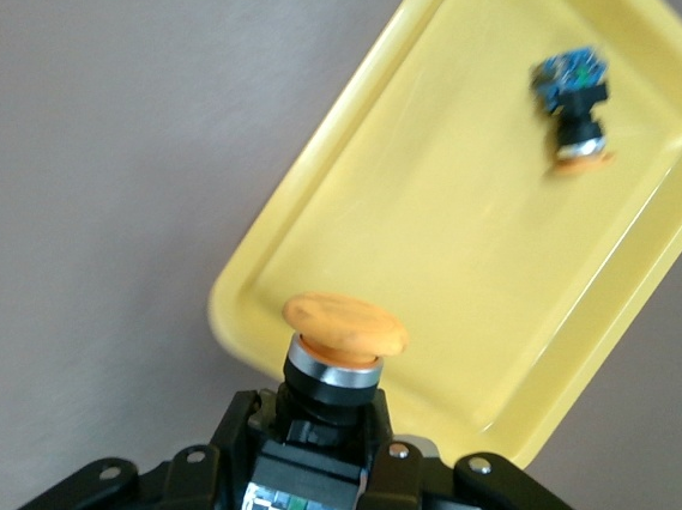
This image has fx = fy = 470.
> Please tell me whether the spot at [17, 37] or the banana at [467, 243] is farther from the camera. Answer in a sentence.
No banana in view, so I can't say.
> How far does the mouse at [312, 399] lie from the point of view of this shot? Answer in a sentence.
I can't find the mouse in this picture.
> Give me the direct distance from the spot at [114, 473] to the yellow-capped button at [339, 357]. Answer in a sentence.
That's roughly 6.3 centimeters.
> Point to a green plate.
I can't find the green plate in this picture.
